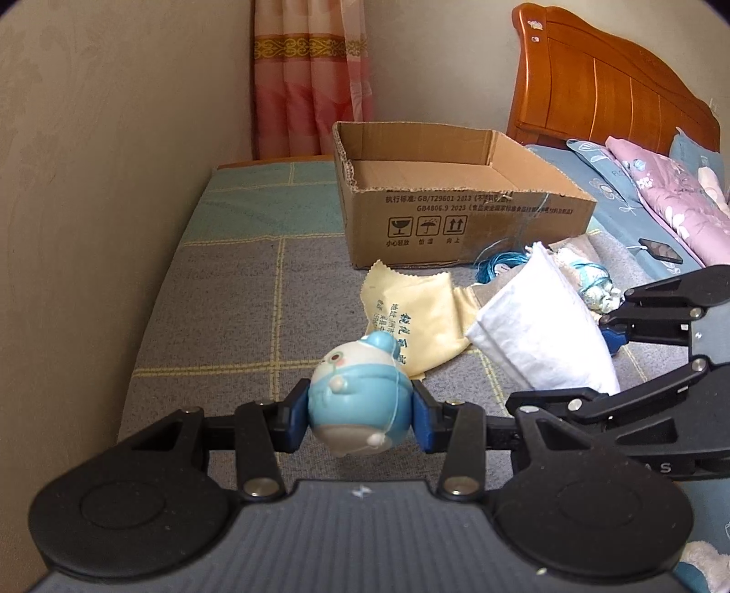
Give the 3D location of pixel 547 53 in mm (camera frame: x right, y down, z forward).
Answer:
(698, -949, 860)

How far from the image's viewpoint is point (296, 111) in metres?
0.74

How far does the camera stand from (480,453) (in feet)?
0.23

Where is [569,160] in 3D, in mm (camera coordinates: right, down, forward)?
(766, -539, 994)

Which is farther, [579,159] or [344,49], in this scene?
[579,159]

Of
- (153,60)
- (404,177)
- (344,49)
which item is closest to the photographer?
(153,60)

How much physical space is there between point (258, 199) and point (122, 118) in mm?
203

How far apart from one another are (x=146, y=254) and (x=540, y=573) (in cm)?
33.6

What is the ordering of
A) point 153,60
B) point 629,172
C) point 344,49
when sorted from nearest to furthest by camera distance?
1. point 153,60
2. point 344,49
3. point 629,172

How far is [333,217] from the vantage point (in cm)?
35.7

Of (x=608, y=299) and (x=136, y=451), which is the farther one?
(x=608, y=299)

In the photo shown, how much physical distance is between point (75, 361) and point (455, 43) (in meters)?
1.40

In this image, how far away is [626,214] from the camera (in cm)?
73.0

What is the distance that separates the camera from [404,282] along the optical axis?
10.35 inches

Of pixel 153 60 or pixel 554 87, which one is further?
pixel 554 87

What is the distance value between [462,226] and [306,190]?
0.21 meters

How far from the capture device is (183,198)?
35.4cm

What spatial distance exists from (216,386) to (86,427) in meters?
0.10

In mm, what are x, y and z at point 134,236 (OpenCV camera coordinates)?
(-198, -62, 245)

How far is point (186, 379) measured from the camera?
0.688 ft

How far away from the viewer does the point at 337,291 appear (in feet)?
0.91

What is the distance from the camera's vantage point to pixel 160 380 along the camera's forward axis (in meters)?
0.21

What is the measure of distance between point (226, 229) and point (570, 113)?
134.3cm
